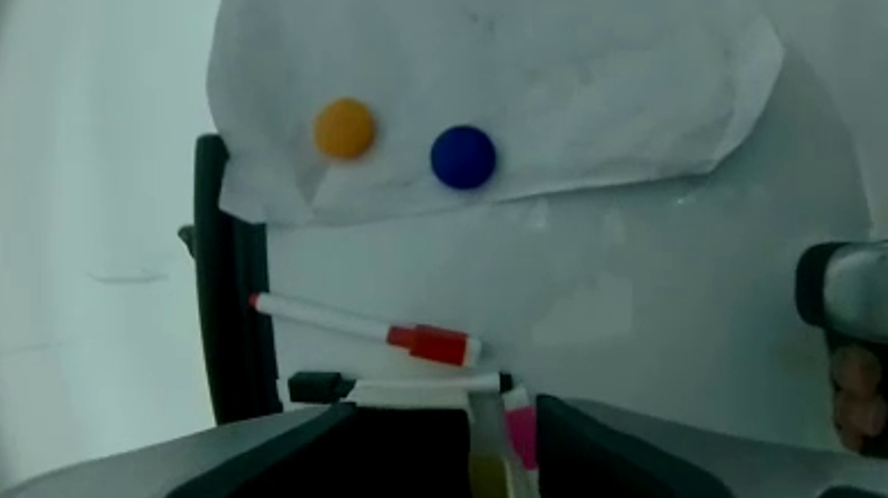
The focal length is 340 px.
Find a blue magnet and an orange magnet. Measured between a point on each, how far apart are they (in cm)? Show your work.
Blue magnet: at (464, 158), depth ≈ 15.0 cm
Orange magnet: at (345, 126), depth ≈ 15.8 cm
Offset across the image ≈ 5.9 cm
Depth offset = 15.8 - 15.0 = 0.8 cm
Straight-line distance = √(offset across the image² + depth offset²) = √(5.9² + 0.8²) = 6.0 cm
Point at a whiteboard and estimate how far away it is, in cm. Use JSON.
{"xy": [660, 309], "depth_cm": 15.0}
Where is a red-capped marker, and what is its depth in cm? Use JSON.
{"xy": [377, 332], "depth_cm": 16.1}
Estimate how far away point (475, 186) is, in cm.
15.4
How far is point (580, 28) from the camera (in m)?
0.14
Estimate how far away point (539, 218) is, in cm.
15.6
